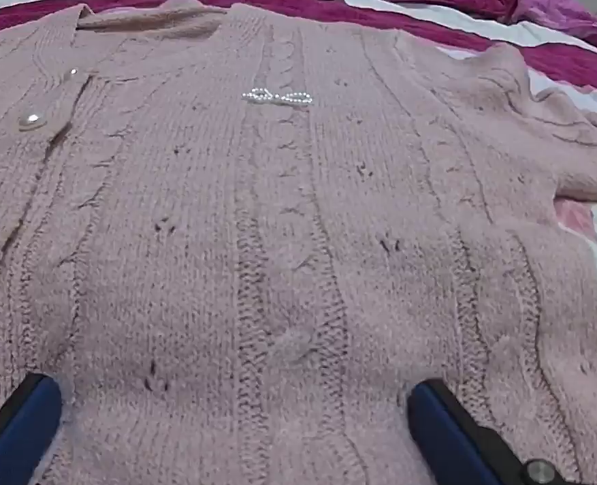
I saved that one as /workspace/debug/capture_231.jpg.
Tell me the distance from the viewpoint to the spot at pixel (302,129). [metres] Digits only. 0.182
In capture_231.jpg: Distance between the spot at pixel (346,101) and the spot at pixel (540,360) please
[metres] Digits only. 0.160
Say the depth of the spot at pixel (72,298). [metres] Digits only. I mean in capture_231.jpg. 0.095
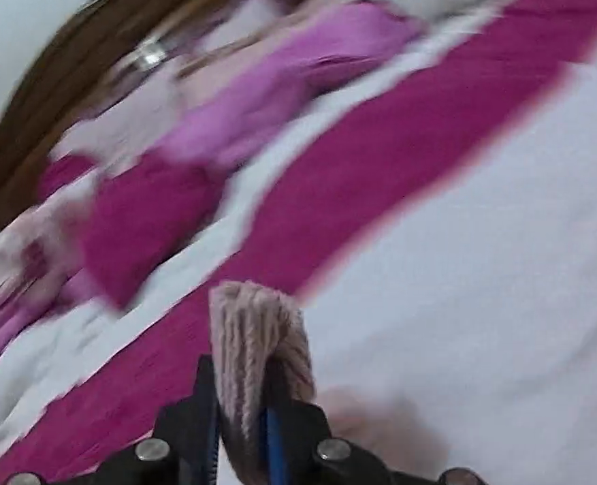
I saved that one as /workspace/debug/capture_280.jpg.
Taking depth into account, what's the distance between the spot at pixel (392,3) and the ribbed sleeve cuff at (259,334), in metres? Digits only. 0.474
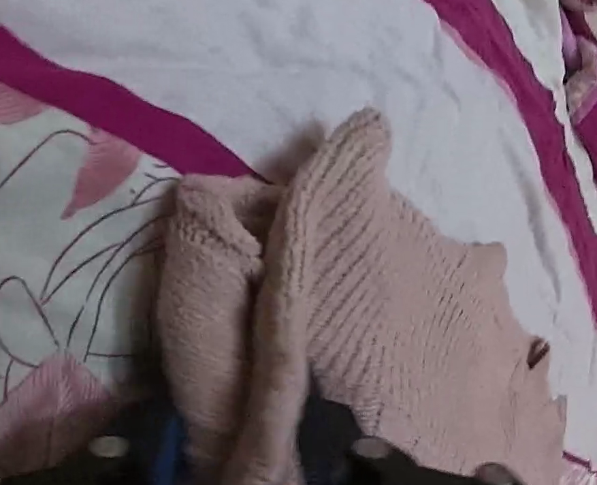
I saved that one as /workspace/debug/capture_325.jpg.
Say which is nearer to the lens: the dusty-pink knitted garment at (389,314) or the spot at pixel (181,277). spot at pixel (181,277)
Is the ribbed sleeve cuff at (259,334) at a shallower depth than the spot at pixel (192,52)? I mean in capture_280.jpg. Yes
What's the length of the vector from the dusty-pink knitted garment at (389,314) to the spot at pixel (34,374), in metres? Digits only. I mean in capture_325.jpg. 0.113
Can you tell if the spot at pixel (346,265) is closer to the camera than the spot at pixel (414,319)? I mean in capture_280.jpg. No
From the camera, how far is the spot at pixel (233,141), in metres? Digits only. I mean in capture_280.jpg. 0.484
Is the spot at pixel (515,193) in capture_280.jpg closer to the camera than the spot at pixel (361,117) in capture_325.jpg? No
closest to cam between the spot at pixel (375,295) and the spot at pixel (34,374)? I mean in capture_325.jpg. spot at pixel (34,374)
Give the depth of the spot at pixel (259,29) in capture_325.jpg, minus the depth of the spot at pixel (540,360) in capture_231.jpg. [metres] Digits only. 0.025
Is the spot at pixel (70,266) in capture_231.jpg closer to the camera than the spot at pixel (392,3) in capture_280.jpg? Yes
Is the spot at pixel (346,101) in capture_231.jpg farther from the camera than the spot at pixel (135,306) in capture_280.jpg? No
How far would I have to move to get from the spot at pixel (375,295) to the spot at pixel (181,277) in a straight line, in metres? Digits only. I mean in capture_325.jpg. 0.069
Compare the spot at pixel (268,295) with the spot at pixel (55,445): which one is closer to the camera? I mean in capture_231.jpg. spot at pixel (55,445)
